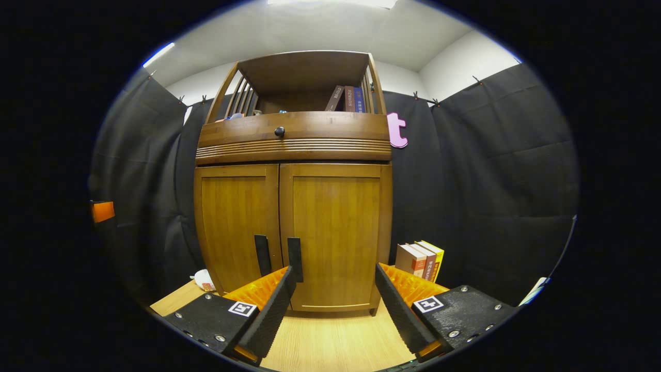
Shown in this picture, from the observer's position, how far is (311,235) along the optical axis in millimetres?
393

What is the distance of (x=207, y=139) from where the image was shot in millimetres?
363

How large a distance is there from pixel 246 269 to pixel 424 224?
1.069 meters

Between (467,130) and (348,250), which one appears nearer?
(348,250)

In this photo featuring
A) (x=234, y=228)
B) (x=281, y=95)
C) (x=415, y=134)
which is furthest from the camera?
(x=415, y=134)

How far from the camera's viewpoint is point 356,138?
39.6 centimetres

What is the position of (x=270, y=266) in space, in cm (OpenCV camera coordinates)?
(-15.1, 21.2, 34.4)

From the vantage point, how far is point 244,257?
373 mm

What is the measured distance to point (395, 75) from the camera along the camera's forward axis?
1844 mm

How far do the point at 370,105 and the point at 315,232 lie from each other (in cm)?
55.6

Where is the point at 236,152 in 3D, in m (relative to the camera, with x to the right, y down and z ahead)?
(-0.249, -0.110, 0.371)

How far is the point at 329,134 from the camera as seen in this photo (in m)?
0.392

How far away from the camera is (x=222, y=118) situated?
865 millimetres

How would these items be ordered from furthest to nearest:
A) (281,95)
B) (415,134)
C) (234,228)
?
(415,134) > (281,95) > (234,228)

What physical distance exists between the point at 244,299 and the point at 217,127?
1.622 ft

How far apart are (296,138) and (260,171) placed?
0.128 metres

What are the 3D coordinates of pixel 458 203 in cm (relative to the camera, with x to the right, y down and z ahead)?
(84.8, 10.7, 87.7)

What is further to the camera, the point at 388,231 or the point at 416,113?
the point at 416,113

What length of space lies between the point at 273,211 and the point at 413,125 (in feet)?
3.931

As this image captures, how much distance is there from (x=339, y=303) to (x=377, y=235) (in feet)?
0.912

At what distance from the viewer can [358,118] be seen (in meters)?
0.402

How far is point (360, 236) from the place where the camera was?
0.400m
